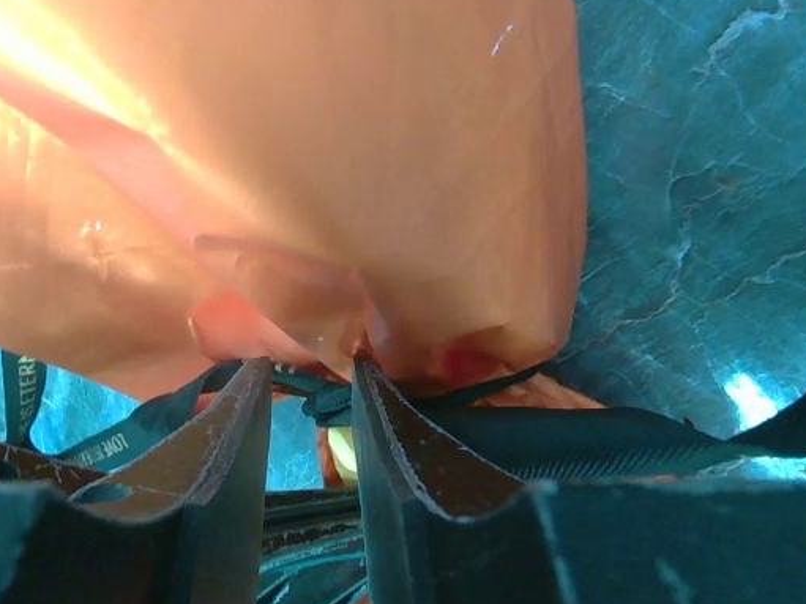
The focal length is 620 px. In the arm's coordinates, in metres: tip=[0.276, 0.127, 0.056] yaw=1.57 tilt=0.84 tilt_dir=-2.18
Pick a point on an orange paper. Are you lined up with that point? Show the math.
Orange paper: at (163, 139)
Going straight down, the gripper lands at: (328, 360)
Gap right in the picture: about 0.004 m
Gap up in the picture: about 0.062 m
Picture right, in the arm's axes = (cos(yaw), sin(yaw)) = (cos(1.57), sin(1.57)) = (0.001, 1.000)
Picture up, in the arm's axes = (-sin(yaw), cos(yaw)) = (-1.000, 0.001)
Move = gap right * picture right + gap up * picture up = 0.004 * (0.001, 1.000) + 0.062 * (-1.000, 0.001) = (-0.062, 0.004) m
Goal = tip + move = (0.276, 0.127) + (-0.062, 0.004) = (0.214, 0.131) m
Distance to move = sqrt((-0.062)^2 + 0.004^2) = 0.062 m
Lined up (within 0.02 m)? 0.062 >= 0.02, so no
